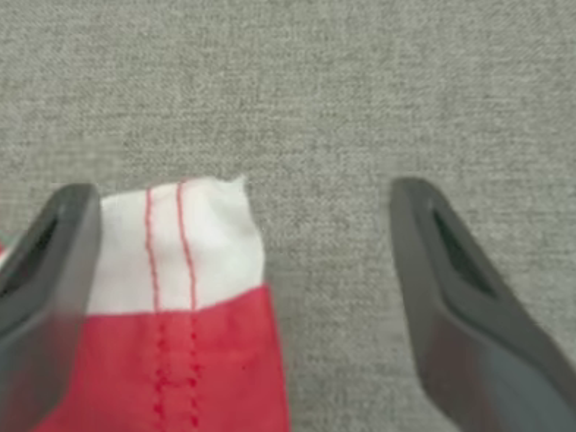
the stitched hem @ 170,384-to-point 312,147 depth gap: 5.0 cm
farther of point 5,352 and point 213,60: Point 213,60
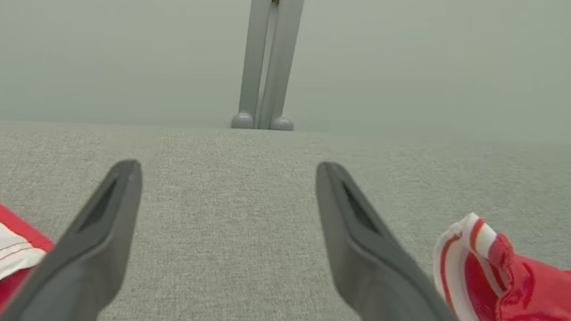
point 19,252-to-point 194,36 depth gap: 47.5 cm
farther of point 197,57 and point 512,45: Point 512,45
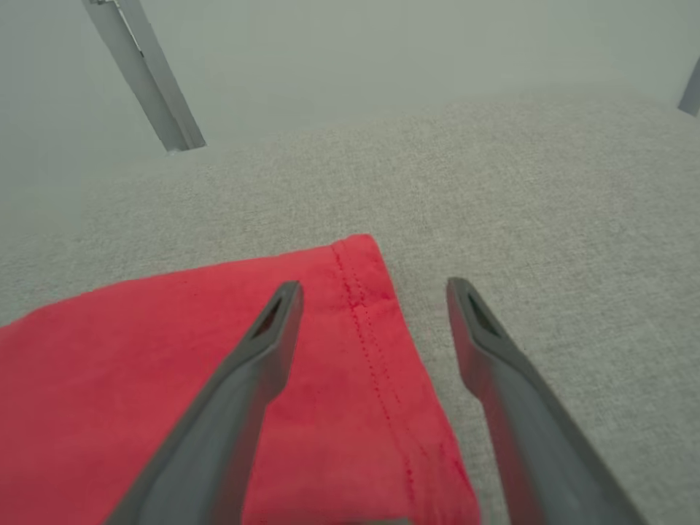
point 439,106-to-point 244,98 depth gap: 27.5 cm
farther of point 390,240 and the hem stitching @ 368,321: Point 390,240
